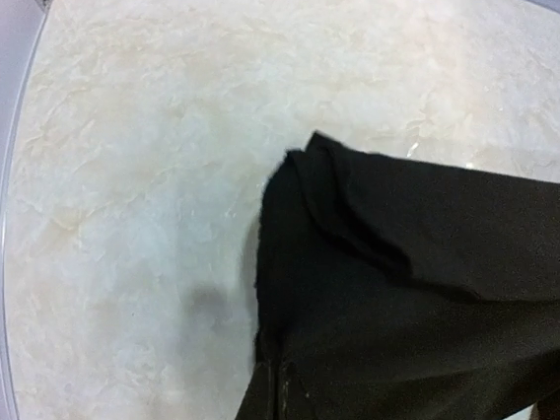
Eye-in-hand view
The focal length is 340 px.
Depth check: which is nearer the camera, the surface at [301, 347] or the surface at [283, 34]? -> The surface at [301, 347]
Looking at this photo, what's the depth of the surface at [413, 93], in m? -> 0.278 m
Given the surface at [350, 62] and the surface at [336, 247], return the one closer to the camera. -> The surface at [336, 247]
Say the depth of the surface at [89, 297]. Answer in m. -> 0.228 m
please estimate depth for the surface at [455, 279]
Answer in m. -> 0.224 m
